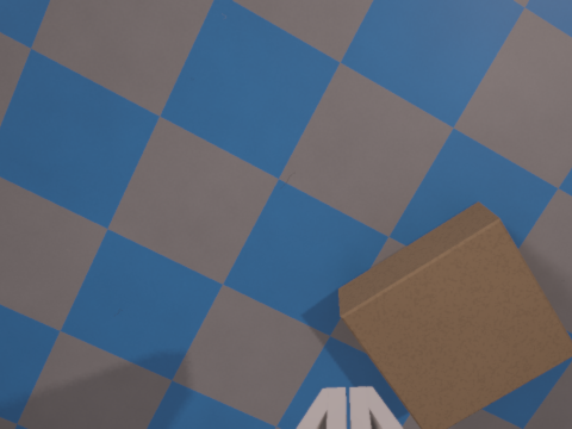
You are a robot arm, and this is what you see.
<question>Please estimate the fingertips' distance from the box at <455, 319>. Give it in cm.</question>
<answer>8.1 cm</answer>
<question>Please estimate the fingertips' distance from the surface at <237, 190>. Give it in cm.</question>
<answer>10.5 cm</answer>
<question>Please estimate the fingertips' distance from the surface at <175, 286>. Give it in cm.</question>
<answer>11.2 cm</answer>
